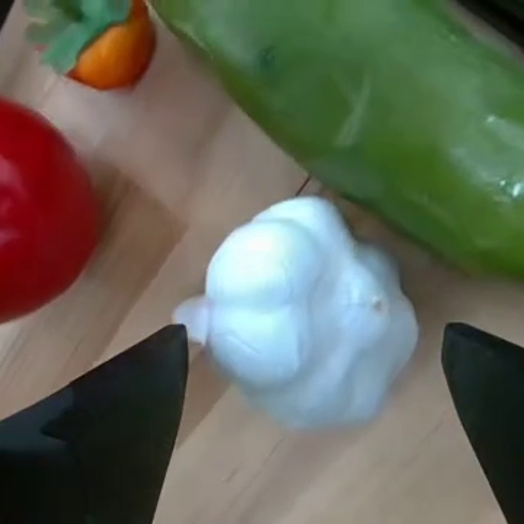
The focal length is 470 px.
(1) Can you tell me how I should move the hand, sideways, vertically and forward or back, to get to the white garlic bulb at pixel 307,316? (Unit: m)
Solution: Left 0.003 meters, then up 0.002 meters, then forward 0.010 meters.
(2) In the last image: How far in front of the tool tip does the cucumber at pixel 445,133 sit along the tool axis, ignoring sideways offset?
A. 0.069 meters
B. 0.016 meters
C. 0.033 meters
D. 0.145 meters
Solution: B
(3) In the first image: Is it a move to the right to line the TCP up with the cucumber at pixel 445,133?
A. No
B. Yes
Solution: B
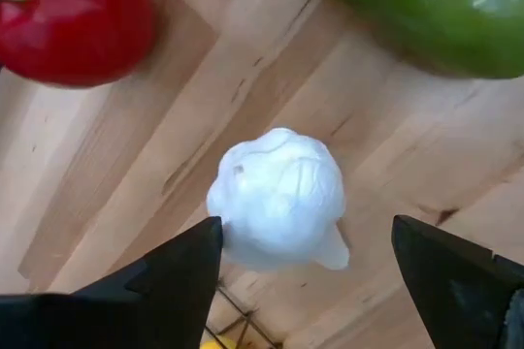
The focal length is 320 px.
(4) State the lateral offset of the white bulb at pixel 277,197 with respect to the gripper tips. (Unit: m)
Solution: Left 0.012 meters.
